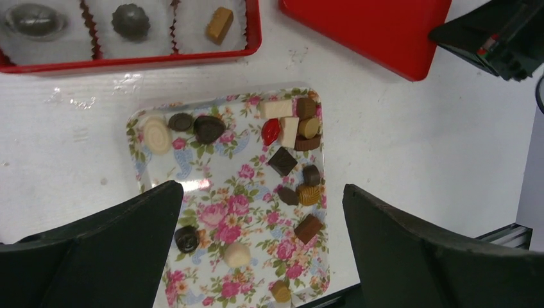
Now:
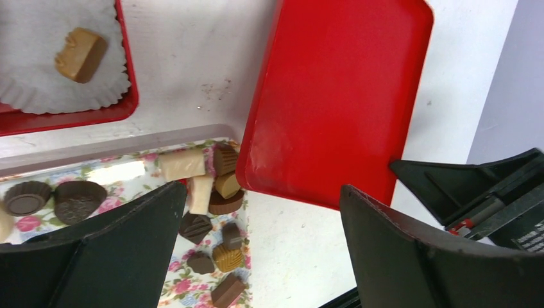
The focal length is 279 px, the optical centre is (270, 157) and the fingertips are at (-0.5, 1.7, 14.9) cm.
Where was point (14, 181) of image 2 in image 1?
[174, 111]
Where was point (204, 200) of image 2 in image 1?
[292, 136]
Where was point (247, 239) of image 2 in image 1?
[323, 179]
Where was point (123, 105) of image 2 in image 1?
[246, 48]
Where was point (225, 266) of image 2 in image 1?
[307, 199]
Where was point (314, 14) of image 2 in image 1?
out of view
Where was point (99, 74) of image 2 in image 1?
[226, 39]
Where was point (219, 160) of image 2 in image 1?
[302, 107]
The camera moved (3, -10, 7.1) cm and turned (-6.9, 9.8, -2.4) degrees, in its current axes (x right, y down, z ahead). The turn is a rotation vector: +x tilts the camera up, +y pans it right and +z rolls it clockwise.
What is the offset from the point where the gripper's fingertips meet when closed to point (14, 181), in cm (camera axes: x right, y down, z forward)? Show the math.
Match in image 1: (174, 111)
Lens distortion: small
Without the rotation = (174, 111) rotated by (6.9, -9.8, 2.4) degrees = (116, 65)
Shift in y = 65 - 181 = -116 px
Pixels from centre = 65 - 157 = -92 px
Depth = (focal length × move down - pixels from centre × move ahead) / shift = (279 × (-10) - (-92) × 7.1) / (-116) = (-2790 - (-653.2)) / (-116) = -2136.8 / (-116) = 18.4 cm
Right of the camera ≈ -17.2 cm
Down from the camera ≈ 1.6 cm
Offset = (right, down, depth) - fingertips = (-17.2, 1.6, 18.4) - (-0.5, 1.7, 14.9) = (-16.7, -0.1, 3.5) cm
Between the fingers? no
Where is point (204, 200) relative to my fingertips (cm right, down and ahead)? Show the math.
Match in image 1: (292, 136)
Lens distortion: small
Without the rotation = (292, 136) rotated by (6.9, -9.8, 2.4) degrees = (246, 102)
Shift in y = 102 - 200 = -98 px
Pixels from centre = 102 - 157 = -55 px
Depth = (focal length × move down - pixels from centre × move ahead) / shift = (279 × (-10) - (-55) × 7.1) / (-98) = (-2790 - (-390.5)) / (-98) = -2399.5 / (-98) = 24.5 cm
Right of the camera = (x - centre x) × depth / focal length = (204 - 270) × 24.5 / 279 = -5.8 cm
Down from the camera = (y - centre y) × depth / focal length = (200 - 157) × 24.5 / 279 = 3.8 cm
Offset = (right, down, depth) - fingertips = (-5.8, 3.8, 24.5) - (-0.5, 1.7, 14.9) = (-5.3, 2.1, 9.6) cm
Between the fingers? no
